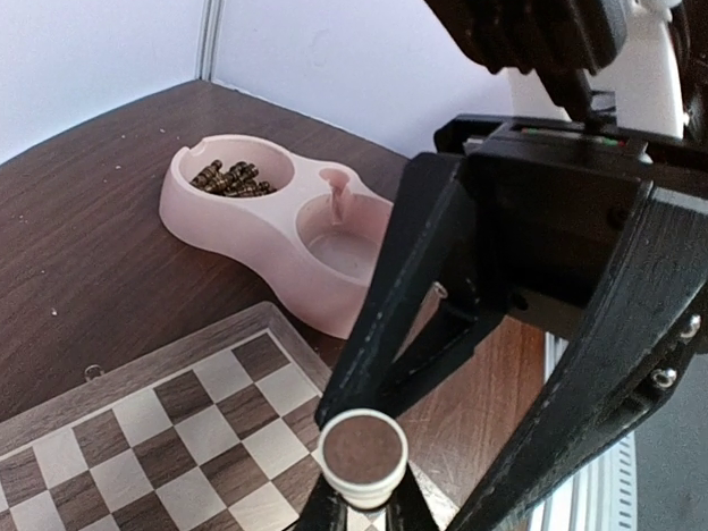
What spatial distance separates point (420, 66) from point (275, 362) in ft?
1.751

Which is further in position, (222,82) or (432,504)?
(222,82)

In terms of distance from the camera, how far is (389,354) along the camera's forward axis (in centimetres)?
9.1

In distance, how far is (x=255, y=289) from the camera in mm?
326

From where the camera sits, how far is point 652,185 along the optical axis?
6.1cm

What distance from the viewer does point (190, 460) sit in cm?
18.8

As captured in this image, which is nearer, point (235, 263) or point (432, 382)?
point (432, 382)

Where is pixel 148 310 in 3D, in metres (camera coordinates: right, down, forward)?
(-0.168, 0.035, 0.279)

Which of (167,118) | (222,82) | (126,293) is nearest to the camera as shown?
(126,293)

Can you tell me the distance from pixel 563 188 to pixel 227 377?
22.3cm

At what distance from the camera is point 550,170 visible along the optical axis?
0.263 feet

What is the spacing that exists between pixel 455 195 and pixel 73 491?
24.1 centimetres

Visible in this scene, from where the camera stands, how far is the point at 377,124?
658 mm

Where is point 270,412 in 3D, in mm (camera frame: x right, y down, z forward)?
(-53, 92, 225)

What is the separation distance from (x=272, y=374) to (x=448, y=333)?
6.34 inches

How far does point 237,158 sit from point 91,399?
0.311 metres

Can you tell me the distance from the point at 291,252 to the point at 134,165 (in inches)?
10.72

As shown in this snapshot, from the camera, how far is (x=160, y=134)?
0.478 meters

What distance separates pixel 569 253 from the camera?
93 millimetres

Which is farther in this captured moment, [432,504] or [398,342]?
[432,504]

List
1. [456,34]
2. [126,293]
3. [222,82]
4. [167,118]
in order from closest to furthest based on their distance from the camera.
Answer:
[456,34], [126,293], [167,118], [222,82]

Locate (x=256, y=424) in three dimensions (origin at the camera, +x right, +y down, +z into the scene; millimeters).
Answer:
(-60, 98, 217)

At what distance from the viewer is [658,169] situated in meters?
0.064
